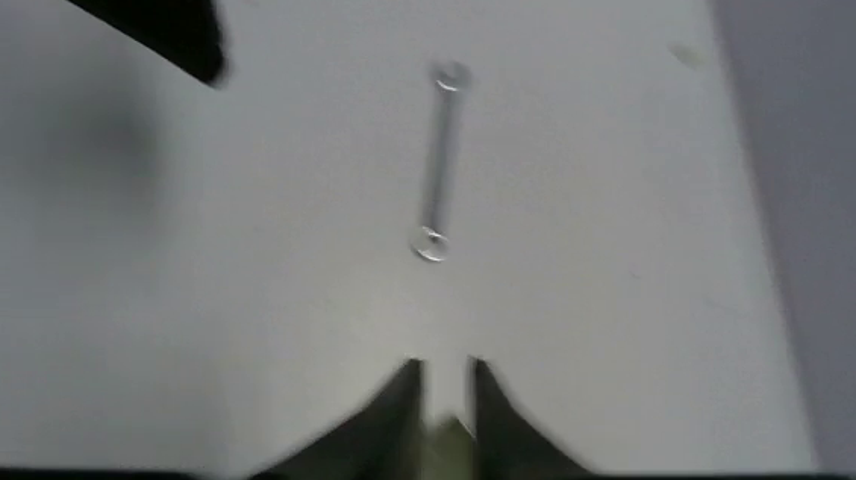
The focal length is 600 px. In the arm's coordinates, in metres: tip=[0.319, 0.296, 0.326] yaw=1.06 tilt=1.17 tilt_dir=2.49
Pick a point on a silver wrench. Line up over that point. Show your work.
Silver wrench: at (452, 77)
Where the gripper would land: (329, 432)
Error right in the image ≈ 0.084 m
Error up in the image ≈ 0.314 m
Image right, in the arm's axes = (cos(yaw), sin(yaw)) = (cos(1.06), sin(1.06)) = (0.489, 0.872)
Image up, in the arm's axes = (-sin(yaw), cos(yaw)) = (-0.872, 0.489)
Move = error right × image right + error up × image up = 0.084 × (0.489, 0.872) + 0.314 × (-0.872, 0.489) = (-0.233, 0.227) m
Goal = tip + move = (0.319, 0.296) + (-0.233, 0.227) = (0.086, 0.523) m
Length of the move = √((-0.233)² + 0.227²) = 0.325 m
Lined up to begin with (within 0.02 m)? 0.325 ≥ 0.02, so no
